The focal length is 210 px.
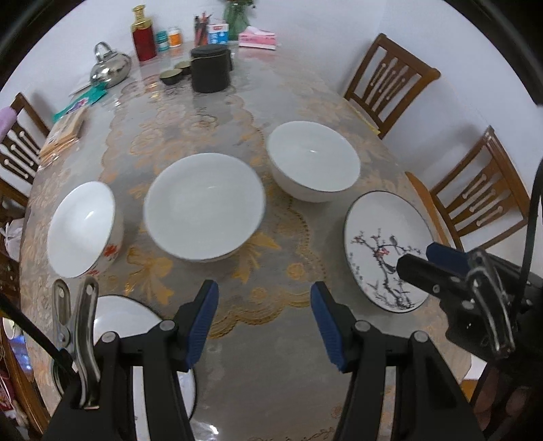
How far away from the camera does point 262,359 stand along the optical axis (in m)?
0.205

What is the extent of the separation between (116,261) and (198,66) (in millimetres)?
396

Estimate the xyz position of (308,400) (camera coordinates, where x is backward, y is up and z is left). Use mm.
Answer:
(-186, -204, -56)

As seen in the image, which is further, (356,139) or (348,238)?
(356,139)

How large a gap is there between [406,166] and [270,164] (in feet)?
3.440

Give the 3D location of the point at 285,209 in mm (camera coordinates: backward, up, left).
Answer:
(-280, 30, -31)

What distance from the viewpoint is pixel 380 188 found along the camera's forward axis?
0.318 metres

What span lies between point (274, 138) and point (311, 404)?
0.342 m

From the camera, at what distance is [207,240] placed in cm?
20.3

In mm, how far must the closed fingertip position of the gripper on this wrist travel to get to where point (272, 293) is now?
113

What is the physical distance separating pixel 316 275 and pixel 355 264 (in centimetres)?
5.4

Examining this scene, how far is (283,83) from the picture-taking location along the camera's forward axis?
422 mm

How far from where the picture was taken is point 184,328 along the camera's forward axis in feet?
0.249

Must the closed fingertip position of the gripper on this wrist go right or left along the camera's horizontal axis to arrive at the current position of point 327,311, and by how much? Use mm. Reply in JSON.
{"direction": "right", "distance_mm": 31}

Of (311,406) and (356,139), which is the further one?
(356,139)

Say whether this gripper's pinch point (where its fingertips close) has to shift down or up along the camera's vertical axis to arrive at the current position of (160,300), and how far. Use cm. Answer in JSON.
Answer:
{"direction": "down", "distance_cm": 4.8}

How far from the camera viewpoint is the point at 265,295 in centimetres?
23.4

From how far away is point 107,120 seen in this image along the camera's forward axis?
1.098 ft

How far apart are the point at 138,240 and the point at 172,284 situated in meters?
0.078

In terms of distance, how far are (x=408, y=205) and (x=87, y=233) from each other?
0.483m

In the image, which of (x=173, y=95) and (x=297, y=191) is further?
(x=173, y=95)

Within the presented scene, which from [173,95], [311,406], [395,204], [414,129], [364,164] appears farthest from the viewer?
[414,129]

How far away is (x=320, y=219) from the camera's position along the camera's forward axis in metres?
0.279

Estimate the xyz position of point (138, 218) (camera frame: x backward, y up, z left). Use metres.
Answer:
(-0.254, 0.018, 0.173)

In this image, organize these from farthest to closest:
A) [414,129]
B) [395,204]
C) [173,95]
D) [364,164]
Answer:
[414,129], [173,95], [364,164], [395,204]

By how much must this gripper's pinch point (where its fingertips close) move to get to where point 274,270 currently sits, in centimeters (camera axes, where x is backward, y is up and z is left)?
(-11.6, -1.2, -1.5)

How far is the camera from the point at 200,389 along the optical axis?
182mm
